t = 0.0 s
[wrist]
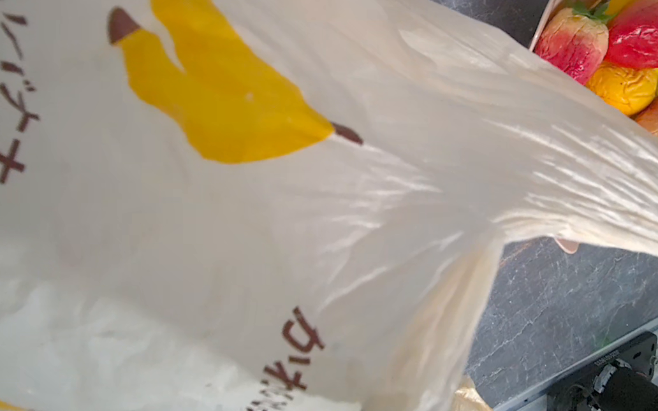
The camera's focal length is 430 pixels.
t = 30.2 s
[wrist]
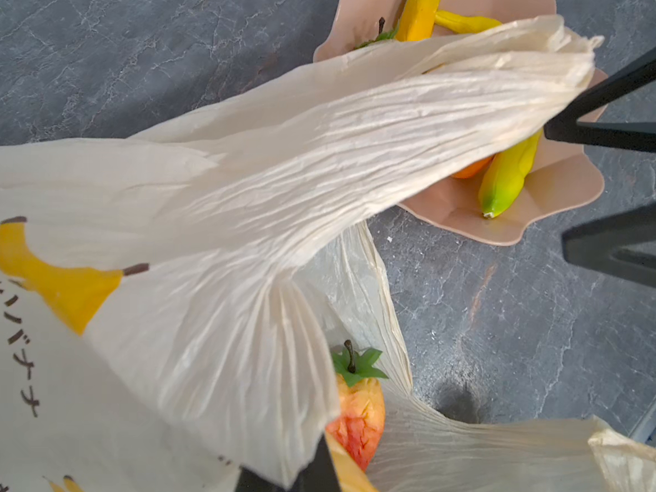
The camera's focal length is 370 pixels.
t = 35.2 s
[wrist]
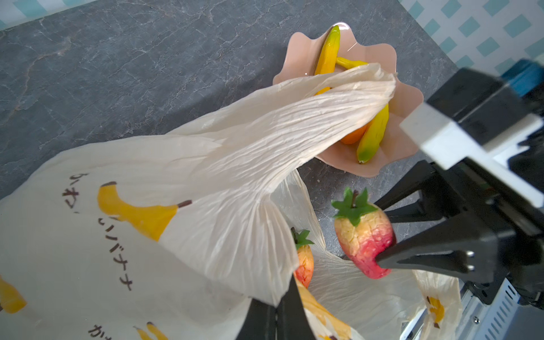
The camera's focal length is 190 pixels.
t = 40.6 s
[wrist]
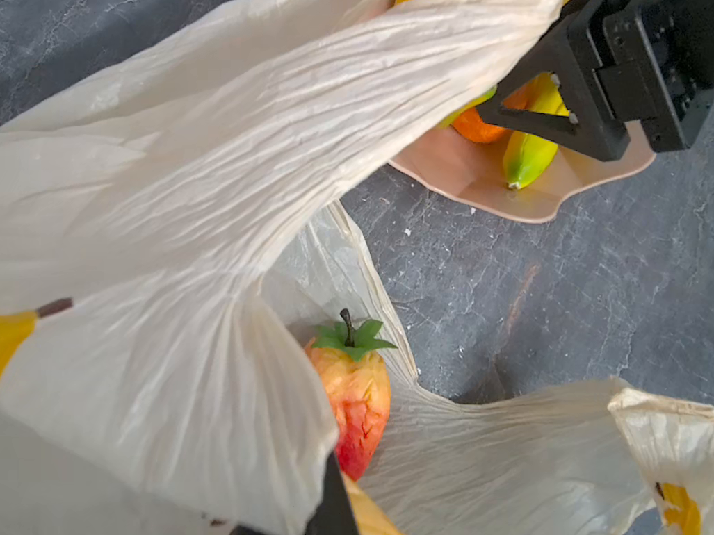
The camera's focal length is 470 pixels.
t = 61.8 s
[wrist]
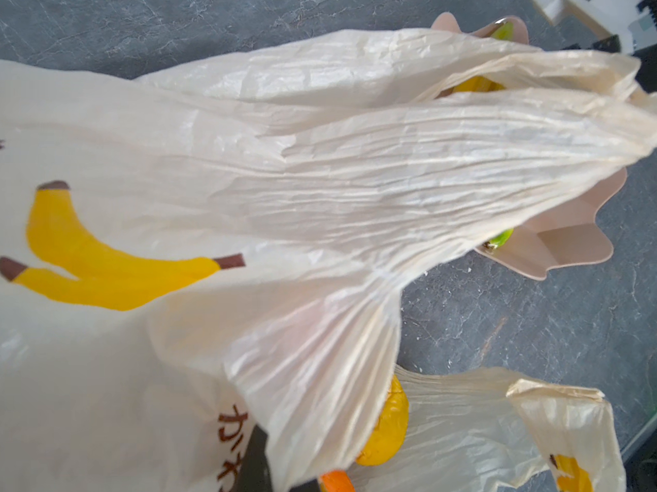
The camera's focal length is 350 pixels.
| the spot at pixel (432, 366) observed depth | 33.0 centimetres |
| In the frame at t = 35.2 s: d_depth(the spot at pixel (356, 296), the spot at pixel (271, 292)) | 20.9 centimetres |
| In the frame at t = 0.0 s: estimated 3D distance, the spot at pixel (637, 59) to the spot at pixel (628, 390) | 36.3 centimetres |
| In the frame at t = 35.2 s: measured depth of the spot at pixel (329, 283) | 28.0 centimetres |
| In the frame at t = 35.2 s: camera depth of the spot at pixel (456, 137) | 11.2 centimetres |
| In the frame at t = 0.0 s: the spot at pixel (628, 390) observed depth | 46.8 centimetres |
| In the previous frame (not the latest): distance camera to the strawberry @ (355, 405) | 25.4 centimetres |
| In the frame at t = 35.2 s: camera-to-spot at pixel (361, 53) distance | 35.0 centimetres |
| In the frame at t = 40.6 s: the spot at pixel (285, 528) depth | 7.3 centimetres |
